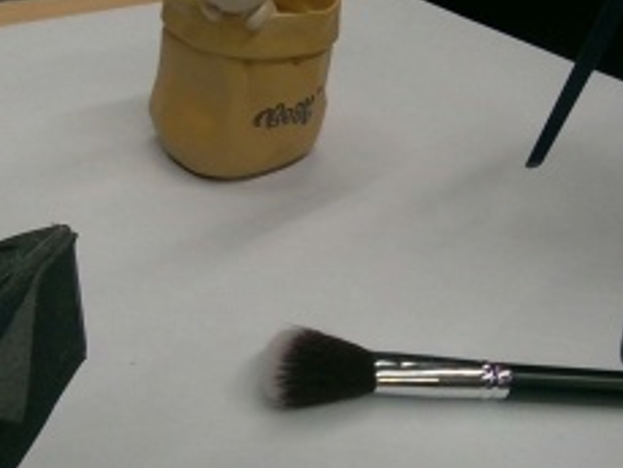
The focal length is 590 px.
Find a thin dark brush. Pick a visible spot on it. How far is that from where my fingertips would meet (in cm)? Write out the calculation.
Where the fingertips would meet: pixel (343, 264), depth: about 11.4 cm
Thin dark brush: pixel (323, 369), depth: about 18.0 cm
Forward = object depth - fingertip depth = 18.0 - 11.4 = 6.6 cm
Right of the fingertips: about 0.0 cm
Down from the fingertips: about 3.7 cm
Distance = sqrt(forward^2 + right^2 + down^2) = sqrt(6.6^2 + 0.0^2 + 3.7^2) = 7.6 cm
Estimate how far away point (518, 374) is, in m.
0.194
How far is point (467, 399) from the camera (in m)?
0.195
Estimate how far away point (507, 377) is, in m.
0.193
